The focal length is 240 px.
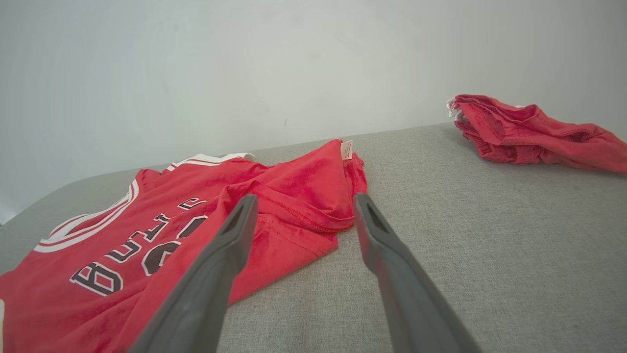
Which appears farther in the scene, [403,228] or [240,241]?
[403,228]

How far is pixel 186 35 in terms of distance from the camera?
1.663 feet

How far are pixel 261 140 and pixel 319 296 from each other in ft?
1.676

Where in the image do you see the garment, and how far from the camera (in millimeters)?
[196, 216], 272 millimeters

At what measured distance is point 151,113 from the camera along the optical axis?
0.605 meters

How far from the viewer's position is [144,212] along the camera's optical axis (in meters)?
0.313

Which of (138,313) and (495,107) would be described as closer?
(138,313)

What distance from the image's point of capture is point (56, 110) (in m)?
0.613

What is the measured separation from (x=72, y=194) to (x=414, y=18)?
2.522ft

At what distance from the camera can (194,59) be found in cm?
53.1

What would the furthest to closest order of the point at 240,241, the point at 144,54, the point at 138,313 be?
the point at 144,54
the point at 138,313
the point at 240,241

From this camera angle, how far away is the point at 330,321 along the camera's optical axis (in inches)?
6.86

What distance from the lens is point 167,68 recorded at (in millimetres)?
545

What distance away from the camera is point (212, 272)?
70mm

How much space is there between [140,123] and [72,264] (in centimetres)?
49.7

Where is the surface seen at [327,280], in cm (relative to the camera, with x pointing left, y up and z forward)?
(-1.0, -7.2, 19.9)

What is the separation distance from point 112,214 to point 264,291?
26.8cm

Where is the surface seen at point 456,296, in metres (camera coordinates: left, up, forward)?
(-0.103, -0.074, 0.172)
